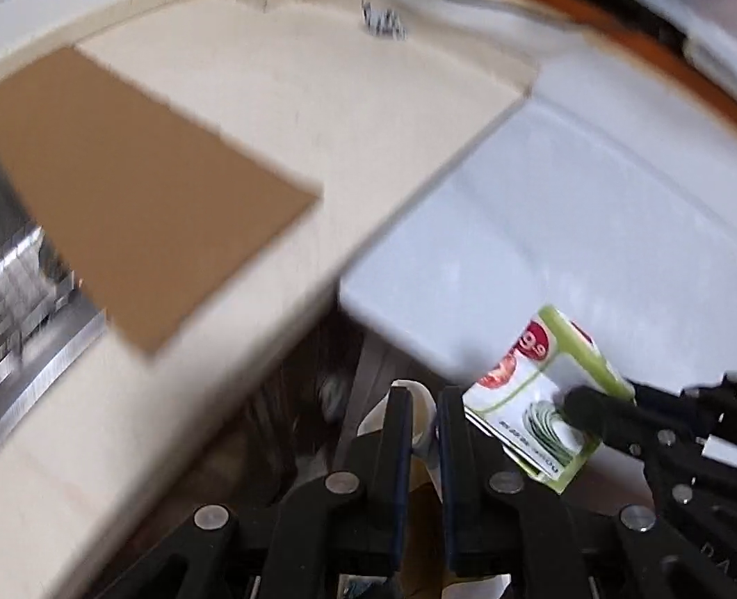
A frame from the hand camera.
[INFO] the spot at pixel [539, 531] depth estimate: 6 centimeters
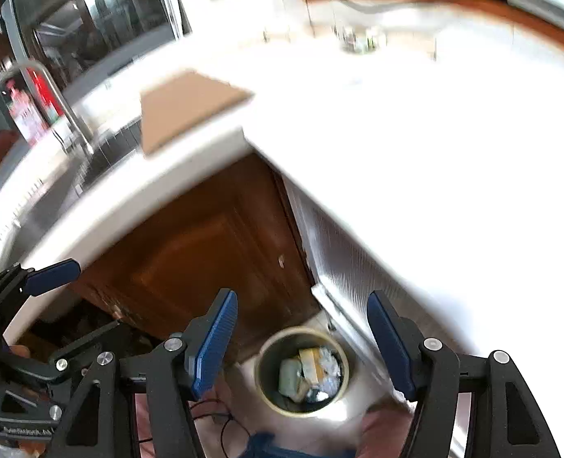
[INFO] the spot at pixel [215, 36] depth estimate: 60 centimeters
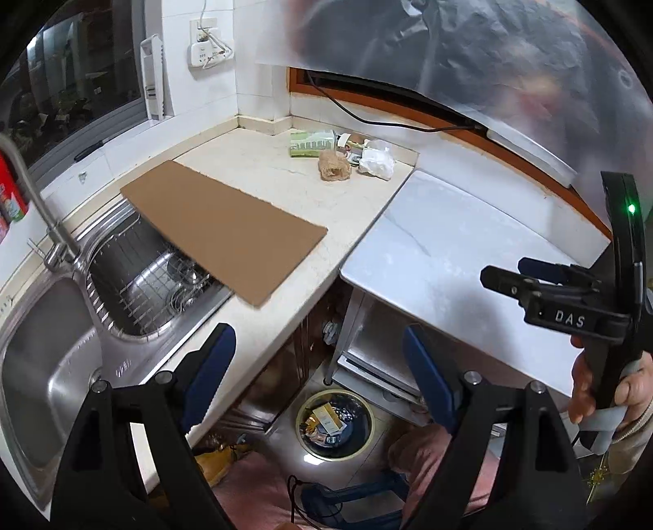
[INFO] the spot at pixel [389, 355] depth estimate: 50 centimeters
